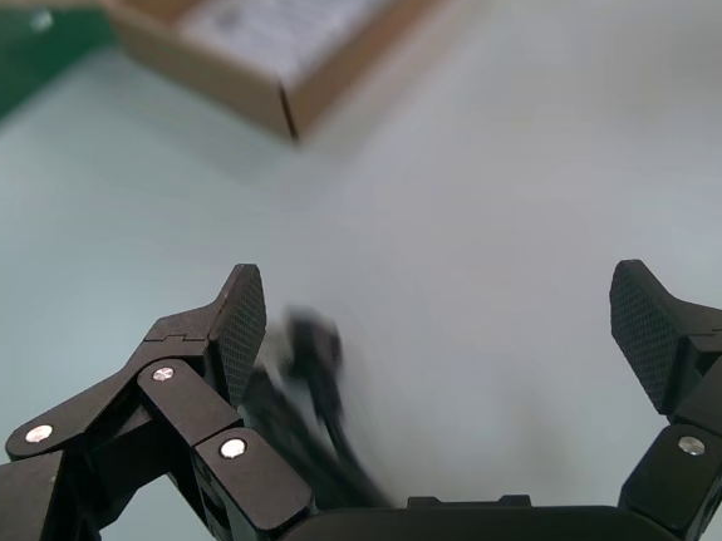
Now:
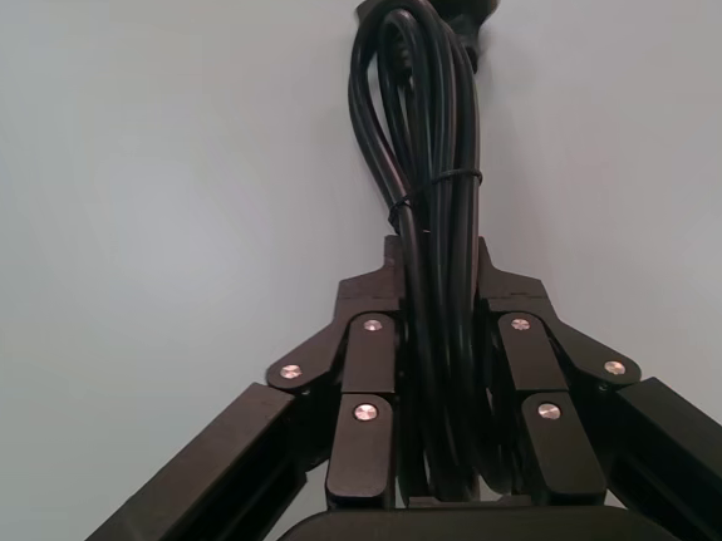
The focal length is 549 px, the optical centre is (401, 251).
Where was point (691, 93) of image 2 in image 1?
[594, 258]
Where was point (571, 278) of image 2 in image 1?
[541, 431]
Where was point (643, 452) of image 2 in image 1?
on the gripper
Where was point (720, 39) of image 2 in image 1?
[605, 208]
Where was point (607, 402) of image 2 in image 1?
on the gripper
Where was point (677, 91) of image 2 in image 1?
[584, 257]
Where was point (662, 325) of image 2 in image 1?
[611, 454]
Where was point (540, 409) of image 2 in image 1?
on the gripper
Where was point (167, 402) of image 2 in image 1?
out of view
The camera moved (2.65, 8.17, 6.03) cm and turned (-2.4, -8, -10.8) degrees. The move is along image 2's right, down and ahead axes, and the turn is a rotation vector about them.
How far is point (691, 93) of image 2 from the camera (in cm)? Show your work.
In image 1: (594, 258)
Lens distortion: small
Corrected for the turn = (594, 258) rotated by (2.4, 8, 10.8) degrees = (682, 281)
Parallax in y = 281 − 93 = 188 px
Pixels from centre = 281 − 251 = 30 px
Depth = (focal length × move down − pixels from centre × move ahead) / parallax = (549 × 8.17 − 30 × 6.03) / 188 = (4485.33 − 180.9) / 188 = 4304.43 / 188 = 22.9 cm
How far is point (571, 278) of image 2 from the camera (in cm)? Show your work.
In image 1: (541, 431)
Lens distortion: small
Corrected for the turn = (541, 431) rotated by (2.4, 8, 10.8) degrees = (587, 444)
Parallax in y = 444 − 278 = 166 px
Pixels from centre = 444 − 251 = 193 px
Depth = (focal length × move down − pixels from centre × move ahead) / parallax = (549 × 8.17 − 193 × 6.03) / 166 = (4485.33 − 1163.79) / 166 = 3321.54 / 166 = 20.0 cm
